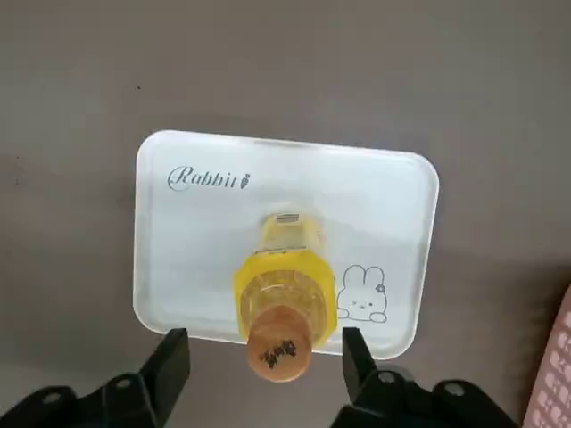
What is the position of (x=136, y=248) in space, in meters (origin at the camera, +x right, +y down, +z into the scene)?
(-0.162, 0.036, 0.374)

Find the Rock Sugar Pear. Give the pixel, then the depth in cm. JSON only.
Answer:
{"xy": [285, 299], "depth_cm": 17.2}

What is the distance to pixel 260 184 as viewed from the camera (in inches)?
14.04

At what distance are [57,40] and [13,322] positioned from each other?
1.043ft

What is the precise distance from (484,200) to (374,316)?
0.540 feet

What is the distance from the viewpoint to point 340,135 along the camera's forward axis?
0.35 m

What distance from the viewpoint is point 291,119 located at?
1.137ft

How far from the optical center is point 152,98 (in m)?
0.35

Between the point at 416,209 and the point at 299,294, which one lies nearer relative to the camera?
the point at 299,294

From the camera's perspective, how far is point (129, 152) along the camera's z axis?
0.36 m

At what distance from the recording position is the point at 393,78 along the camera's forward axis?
1.098 ft

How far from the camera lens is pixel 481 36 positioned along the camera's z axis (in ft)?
1.06

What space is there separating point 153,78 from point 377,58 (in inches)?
8.85

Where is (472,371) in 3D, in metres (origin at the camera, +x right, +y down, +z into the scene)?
(0.203, 0.170, 0.374)

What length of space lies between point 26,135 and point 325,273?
362 millimetres

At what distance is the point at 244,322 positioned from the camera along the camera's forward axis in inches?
7.34

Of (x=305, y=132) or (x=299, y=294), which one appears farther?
(x=305, y=132)

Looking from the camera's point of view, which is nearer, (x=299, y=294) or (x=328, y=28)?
(x=299, y=294)
